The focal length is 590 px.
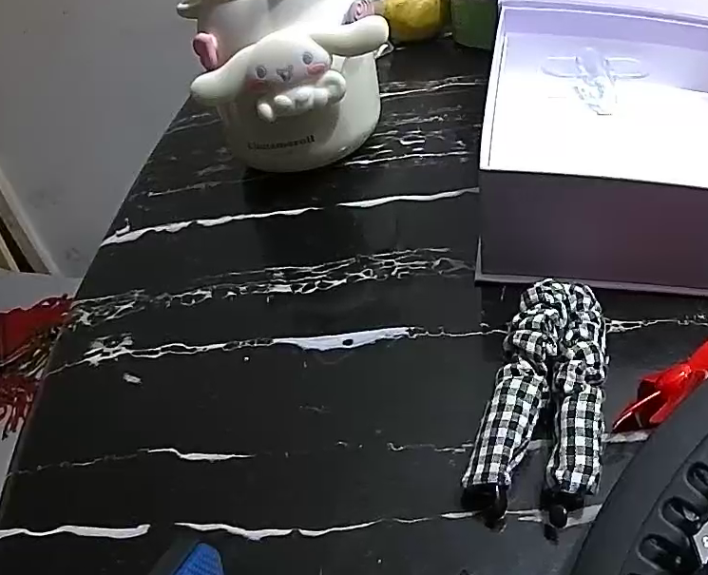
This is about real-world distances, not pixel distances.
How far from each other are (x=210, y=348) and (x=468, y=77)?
282 mm

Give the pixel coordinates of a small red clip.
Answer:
(679, 383)

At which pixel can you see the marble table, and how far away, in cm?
[290,397], 22.8 cm

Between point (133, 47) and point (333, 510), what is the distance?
64.4 centimetres

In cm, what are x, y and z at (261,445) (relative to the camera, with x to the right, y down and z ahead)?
(-3.6, 5.8, 21.4)

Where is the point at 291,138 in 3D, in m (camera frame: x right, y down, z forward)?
(-0.036, -0.081, 0.311)

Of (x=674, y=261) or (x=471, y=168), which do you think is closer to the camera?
(x=674, y=261)

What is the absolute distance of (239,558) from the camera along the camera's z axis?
18.2 centimetres

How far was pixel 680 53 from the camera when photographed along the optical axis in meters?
0.344

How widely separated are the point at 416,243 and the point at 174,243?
13.7 centimetres

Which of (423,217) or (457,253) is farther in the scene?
(423,217)

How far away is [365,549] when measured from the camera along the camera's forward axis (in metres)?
0.177

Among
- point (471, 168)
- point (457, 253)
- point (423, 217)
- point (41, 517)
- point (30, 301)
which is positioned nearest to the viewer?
point (41, 517)

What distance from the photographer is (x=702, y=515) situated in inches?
5.25

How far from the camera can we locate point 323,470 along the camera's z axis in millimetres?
201

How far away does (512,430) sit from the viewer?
0.577ft

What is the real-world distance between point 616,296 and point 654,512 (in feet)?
0.395

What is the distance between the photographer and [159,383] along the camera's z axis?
24.6 centimetres

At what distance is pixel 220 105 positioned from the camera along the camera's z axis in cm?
30.7
